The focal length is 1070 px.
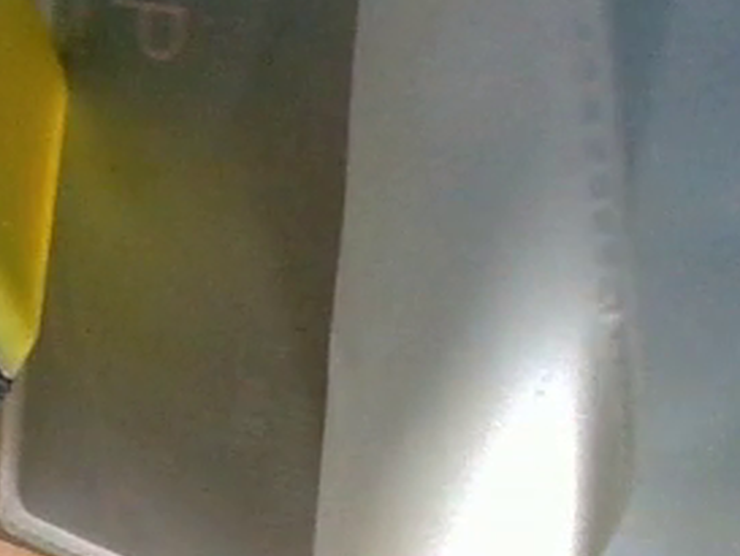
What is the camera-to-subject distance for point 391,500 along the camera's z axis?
0.313ft

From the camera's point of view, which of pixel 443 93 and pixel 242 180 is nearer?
pixel 443 93

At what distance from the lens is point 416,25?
0.302ft

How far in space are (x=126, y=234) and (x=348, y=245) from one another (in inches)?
1.26

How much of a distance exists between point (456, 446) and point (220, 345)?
3.5 cm

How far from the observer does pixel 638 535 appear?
0.098 meters

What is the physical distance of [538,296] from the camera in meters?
0.090

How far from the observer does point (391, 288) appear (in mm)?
95

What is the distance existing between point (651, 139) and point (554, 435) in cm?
2.7

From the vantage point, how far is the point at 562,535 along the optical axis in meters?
0.094

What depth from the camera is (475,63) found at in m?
0.089

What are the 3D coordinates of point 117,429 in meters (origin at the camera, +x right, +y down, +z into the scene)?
(-0.030, 0.018, 0.126)

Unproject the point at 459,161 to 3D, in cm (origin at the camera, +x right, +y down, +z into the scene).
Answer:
(0.8, -1.0, 9.1)

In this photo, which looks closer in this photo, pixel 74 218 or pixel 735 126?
pixel 735 126

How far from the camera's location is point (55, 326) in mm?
128

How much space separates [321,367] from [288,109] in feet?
0.089

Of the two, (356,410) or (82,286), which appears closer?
(356,410)

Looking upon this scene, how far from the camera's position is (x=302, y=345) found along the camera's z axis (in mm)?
113

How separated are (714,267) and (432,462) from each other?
0.095ft

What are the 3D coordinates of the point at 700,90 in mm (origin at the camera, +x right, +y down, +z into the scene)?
(27, -16, 89)
